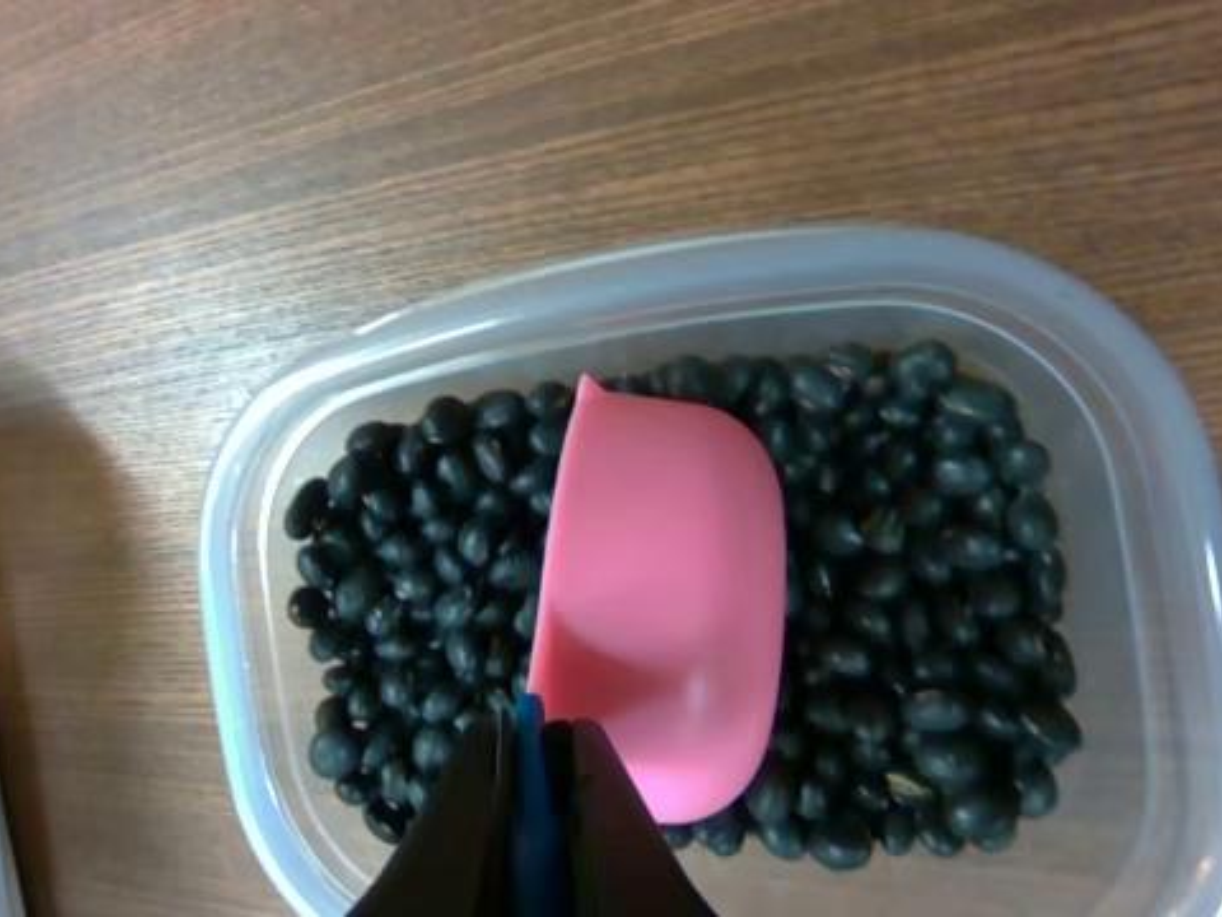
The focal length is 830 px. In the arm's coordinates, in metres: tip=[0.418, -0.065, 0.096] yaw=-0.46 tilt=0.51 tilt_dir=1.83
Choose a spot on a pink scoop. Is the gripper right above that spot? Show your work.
Pink scoop: pixel (660, 589)
Spot straight below the gripper: (593, 695)
Error right in the image ≈ 0.008 m
Error up in the image ≈ 0.014 m
Image right, in the arm's axes = (cos(yaw), sin(yaw)) = (cos(-0.46), sin(-0.46)) = (0.896, -0.444)
Image up, in the arm's axes = (-sin(yaw), cos(yaw)) = (0.444, 0.896)
Move = error right × image right + error up × image up = 0.008 × (0.896, -0.444) + 0.014 × (0.444, 0.896) = (0.013, 0.009) m
Target = tip + move = (0.418, -0.065) + (0.013, 0.009) = (0.431, -0.056) m
Length of the move = √(0.013² + 0.009²) = 0.016 m
Lined up (within 0.02 m)? 0.016 < 0.02, so yes
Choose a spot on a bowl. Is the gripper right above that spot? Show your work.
Bowl: pixel (1169, 867)
Spot straight below the gripper: (593, 695)
Error right in the image ≈ 0.073 m
Error up in the image ≈ -0.017 m
Image right, in the arm's axes = (cos(yaw), sin(yaw)) = (cos(-0.46), sin(-0.46)) = (0.896, -0.444)
Image up, in the arm's axes = (-sin(yaw), cos(yaw)) = (0.444, 0.896)
Move = error right × image right + error up × image up = 0.073 × (0.896, -0.444) + (-0.017) × (0.444, 0.896) = (0.058, -0.048) m
Target = tip + move = (0.418, -0.065) + (0.058, -0.048) = (0.476, -0.113) m
Length of the move = √(0.058² + (-0.048)²) = 0.075 m
Lined up (within 0.02 m)? 0.075 ≥ 0.02, so no
